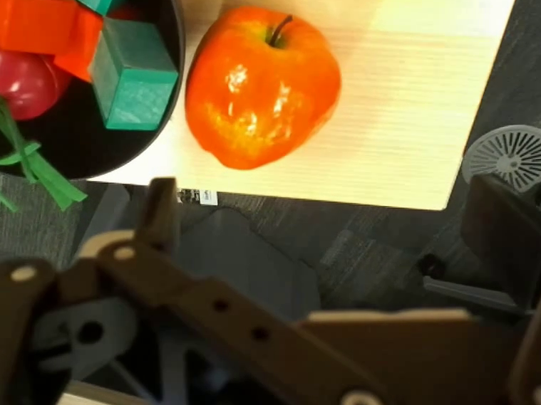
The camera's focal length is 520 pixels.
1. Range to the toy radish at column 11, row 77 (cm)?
29.2 centimetres
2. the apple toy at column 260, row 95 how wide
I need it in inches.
3.3 inches
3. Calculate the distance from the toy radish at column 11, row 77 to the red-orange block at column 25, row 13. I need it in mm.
41 millimetres
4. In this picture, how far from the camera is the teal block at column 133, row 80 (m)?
0.262 metres
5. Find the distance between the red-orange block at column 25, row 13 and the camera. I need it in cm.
26.9 centimetres
